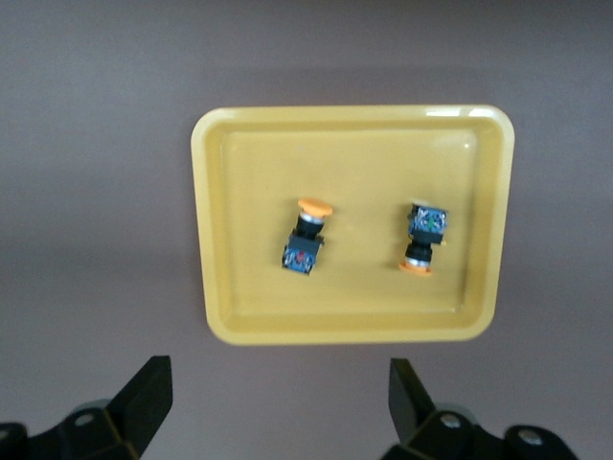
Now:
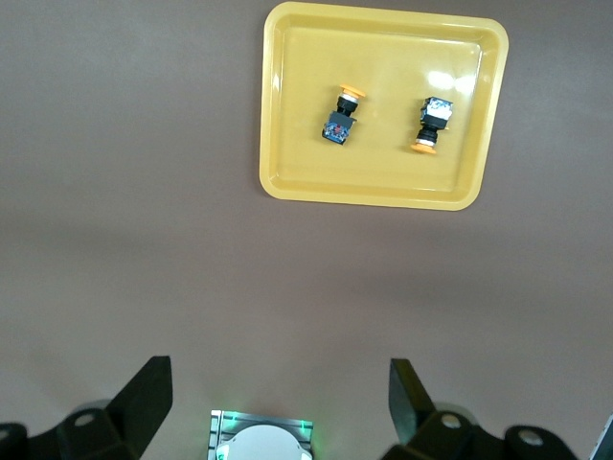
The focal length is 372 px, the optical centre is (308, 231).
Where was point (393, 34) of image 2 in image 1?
[361, 129]
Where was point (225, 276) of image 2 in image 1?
[181, 432]
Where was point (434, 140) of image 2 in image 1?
[428, 258]
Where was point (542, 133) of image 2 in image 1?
[568, 231]
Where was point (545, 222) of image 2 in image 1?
[583, 337]
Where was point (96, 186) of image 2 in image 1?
[6, 341]
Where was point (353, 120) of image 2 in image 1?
[321, 241]
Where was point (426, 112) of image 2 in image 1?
[415, 225]
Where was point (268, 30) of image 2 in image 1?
[197, 145]
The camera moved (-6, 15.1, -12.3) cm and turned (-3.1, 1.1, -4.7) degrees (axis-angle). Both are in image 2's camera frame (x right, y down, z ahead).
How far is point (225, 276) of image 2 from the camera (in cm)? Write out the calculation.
In image 1: (181, 432)
Lens distortion: small
With the camera's turn undone = (181, 432) rotated by (3.1, -1.1, 4.7) degrees = (161, 397)
Disparity in y = 397 - 276 = 121 px
Pixels from centre = 397 - 231 = 166 px
Depth = (focal length * move down - pixels from centre * move ahead) / disparity = (372 * 15.1 - 166 * (-12.3)) / 121 = (5617.2 - (-2041.8)) / 121 = 7659 / 121 = 63.3 cm
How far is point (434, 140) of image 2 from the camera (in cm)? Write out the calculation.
In image 1: (428, 258)
Lens distortion: small
With the camera's turn undone = (428, 258) rotated by (3.1, -1.1, 4.7) degrees = (418, 247)
Disparity in y = 247 - 140 = 107 px
Pixels from centre = 247 - 231 = 16 px
Depth = (focal length * move down - pixels from centre * move ahead) / disparity = (372 * 15.1 - 16 * (-12.3)) / 107 = (5617.2 - (-196.8)) / 107 = 5814 / 107 = 54.3 cm
